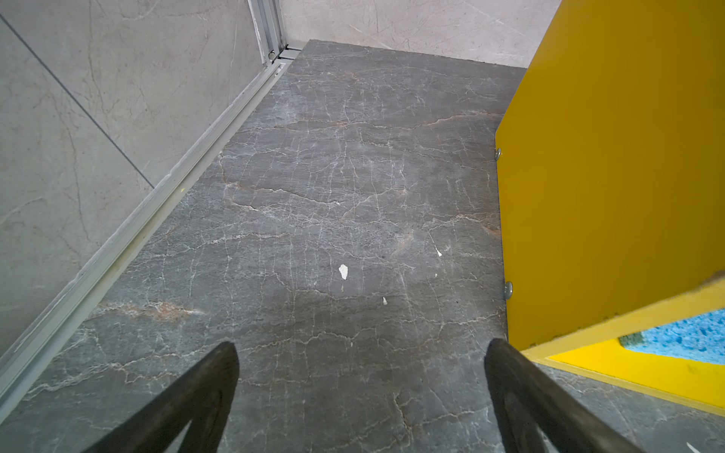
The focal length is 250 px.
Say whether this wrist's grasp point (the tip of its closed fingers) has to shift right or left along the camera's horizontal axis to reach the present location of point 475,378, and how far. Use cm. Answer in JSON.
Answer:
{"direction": "right", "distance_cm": 6.5}

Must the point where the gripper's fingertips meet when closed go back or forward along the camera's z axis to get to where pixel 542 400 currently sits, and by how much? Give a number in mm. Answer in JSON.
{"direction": "back", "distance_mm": 27}

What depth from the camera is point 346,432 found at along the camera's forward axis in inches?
5.15

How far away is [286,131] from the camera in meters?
0.26

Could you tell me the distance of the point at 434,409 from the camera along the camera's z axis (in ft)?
0.45

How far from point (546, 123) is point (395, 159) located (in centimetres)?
11.8

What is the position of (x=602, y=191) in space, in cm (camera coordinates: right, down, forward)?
(9.8, -0.9, 10.4)

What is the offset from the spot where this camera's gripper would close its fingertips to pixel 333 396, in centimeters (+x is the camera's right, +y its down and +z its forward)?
(-1.5, 4.2, 4.5)

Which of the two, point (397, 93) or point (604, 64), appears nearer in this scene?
point (604, 64)

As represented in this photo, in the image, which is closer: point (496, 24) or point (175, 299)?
point (175, 299)

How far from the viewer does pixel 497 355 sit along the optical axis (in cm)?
8.8

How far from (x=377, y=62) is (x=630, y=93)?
29.9 cm

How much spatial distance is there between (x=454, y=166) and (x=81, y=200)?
0.33 m

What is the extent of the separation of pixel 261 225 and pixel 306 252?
0.04 meters

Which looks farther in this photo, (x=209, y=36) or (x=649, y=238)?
(x=209, y=36)

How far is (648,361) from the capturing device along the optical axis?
13.9 cm

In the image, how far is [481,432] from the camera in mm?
131

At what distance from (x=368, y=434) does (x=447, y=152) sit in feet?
0.71

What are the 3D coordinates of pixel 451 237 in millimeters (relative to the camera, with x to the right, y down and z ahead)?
(69, 16, 196)

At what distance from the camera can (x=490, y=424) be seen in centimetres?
13.3

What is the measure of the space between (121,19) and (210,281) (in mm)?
232

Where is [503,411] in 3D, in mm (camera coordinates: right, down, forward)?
(47, 62, 85)

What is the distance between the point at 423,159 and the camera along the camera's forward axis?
9.56 inches

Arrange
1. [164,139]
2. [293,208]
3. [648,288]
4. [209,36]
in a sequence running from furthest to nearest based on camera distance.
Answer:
[209,36] > [164,139] > [293,208] > [648,288]

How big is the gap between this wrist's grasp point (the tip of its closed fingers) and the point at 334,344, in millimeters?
66

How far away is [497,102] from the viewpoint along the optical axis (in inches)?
11.72

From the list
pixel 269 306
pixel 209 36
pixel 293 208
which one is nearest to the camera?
pixel 269 306
